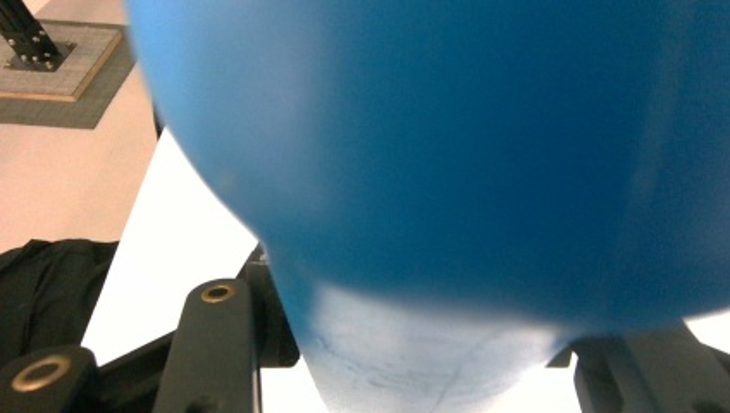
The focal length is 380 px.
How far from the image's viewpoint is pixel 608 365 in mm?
61

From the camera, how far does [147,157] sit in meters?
1.152

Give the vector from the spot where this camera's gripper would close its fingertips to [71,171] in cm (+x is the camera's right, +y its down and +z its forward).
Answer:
(-88.1, -11.1, 99.3)

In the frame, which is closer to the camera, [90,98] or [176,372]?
[176,372]

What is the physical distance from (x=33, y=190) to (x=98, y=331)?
3.730 ft

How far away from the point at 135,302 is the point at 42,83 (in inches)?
58.70

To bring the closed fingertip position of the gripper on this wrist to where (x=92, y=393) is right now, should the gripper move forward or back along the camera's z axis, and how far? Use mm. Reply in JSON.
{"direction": "back", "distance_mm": 53}

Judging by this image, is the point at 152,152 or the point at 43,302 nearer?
the point at 43,302

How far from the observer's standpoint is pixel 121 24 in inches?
59.50

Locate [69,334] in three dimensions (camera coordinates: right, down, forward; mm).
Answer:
(-268, 117, 338)

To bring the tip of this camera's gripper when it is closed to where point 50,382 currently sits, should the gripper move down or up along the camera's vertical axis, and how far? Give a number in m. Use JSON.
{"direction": "down", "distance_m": 0.020}

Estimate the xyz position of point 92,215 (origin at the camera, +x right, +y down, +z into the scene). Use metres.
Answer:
(-0.748, 0.027, 1.021)

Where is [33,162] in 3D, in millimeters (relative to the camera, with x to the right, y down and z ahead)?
(-995, -131, 1117)

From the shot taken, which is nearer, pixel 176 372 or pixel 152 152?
pixel 176 372

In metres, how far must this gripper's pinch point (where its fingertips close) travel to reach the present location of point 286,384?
0.163

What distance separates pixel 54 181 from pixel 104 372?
1.334 m

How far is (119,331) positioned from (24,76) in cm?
156.5

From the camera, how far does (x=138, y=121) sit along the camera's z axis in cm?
124.4

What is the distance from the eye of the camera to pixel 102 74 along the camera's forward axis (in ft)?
4.491

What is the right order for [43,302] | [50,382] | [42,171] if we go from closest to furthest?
[50,382] → [43,302] → [42,171]

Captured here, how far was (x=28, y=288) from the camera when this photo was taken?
1.146 feet

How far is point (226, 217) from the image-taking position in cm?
29.2

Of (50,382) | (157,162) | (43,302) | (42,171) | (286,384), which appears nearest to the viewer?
(50,382)

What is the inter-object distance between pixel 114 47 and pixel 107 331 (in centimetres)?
162.5

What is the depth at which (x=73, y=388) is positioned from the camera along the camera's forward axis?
5.4 cm

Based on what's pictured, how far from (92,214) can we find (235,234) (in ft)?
3.237

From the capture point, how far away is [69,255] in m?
0.380
